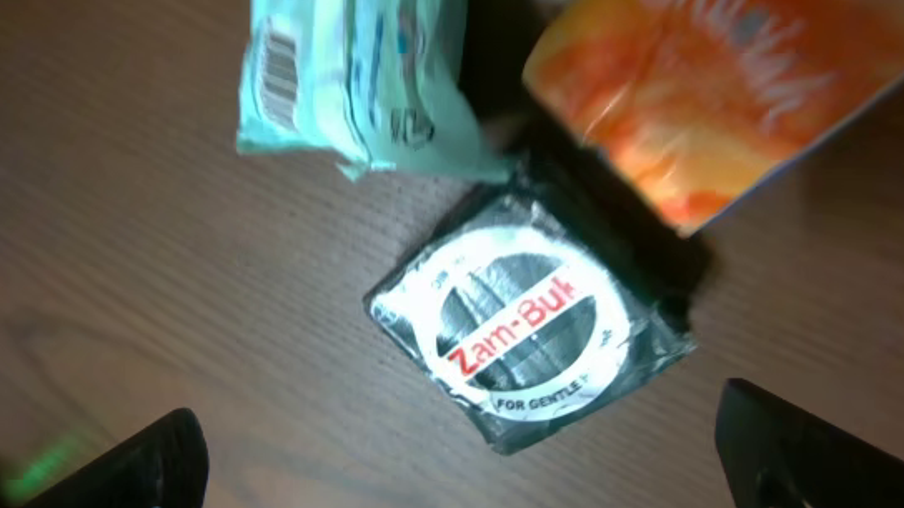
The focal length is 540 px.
Operator: If the image were flipped horizontally, which would be further left, the orange Kleenex pack at (725, 47) or the green packet at (352, 65)?
Robot: the orange Kleenex pack
Operator: Reading the picture like a line of English text, which of the orange Kleenex pack at (725, 47) or the green packet at (352, 65) would you reach first?
Robot: the green packet
